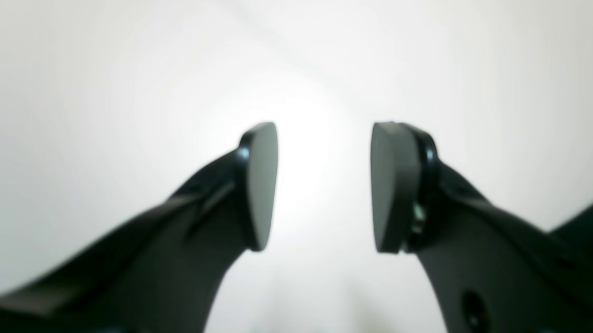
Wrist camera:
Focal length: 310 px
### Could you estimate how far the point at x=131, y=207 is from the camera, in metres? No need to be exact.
roughly 0.22 m

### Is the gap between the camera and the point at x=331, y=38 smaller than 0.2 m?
no

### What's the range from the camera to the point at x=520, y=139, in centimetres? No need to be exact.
roughly 23 cm

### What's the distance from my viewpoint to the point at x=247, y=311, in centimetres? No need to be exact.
roughly 20 cm

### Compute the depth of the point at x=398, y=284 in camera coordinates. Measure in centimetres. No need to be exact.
roughly 21 cm

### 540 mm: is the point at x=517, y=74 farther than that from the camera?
no

